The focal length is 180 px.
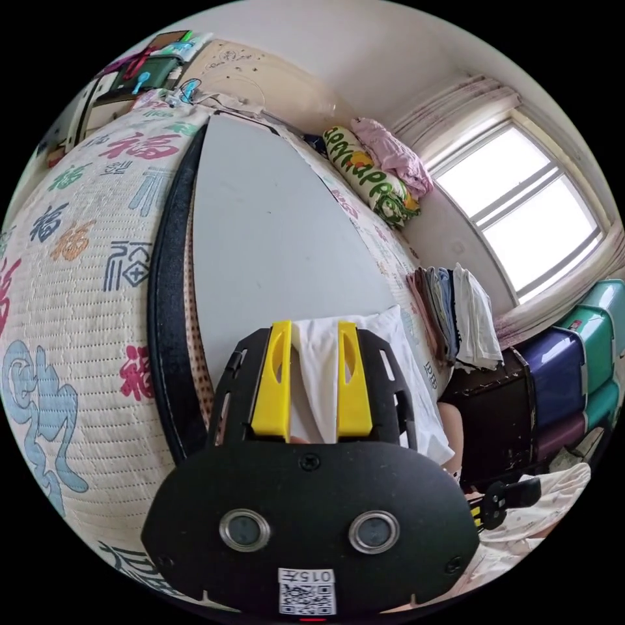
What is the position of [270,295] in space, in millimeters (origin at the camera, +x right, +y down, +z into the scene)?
(-63, -34, 259)

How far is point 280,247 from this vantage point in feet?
1.050

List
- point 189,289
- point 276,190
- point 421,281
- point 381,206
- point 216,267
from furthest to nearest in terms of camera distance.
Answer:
1. point 381,206
2. point 421,281
3. point 276,190
4. point 216,267
5. point 189,289

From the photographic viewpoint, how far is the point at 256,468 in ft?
0.141

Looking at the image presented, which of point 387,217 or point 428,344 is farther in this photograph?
point 387,217

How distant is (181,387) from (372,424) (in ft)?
0.592

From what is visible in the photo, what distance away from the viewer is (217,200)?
0.270m

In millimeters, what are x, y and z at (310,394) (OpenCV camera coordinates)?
(-4, 90, 208)

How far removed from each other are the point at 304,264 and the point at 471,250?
1.733 m

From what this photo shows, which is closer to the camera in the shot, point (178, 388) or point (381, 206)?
point (178, 388)

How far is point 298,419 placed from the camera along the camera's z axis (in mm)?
202

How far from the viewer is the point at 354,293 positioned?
40.6 centimetres

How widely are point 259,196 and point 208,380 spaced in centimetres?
39.0

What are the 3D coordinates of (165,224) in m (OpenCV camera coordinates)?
(-0.219, -0.140, 0.195)

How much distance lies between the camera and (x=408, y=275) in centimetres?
85.7

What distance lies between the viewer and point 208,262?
0.710 feet

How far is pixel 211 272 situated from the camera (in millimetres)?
214

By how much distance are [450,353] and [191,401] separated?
2.818 ft

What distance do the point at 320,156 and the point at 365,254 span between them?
147.4 centimetres

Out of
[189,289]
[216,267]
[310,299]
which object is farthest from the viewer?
[310,299]

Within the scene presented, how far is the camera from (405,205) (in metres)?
1.332

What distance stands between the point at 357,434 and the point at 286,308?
222mm

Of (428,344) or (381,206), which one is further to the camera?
(381,206)
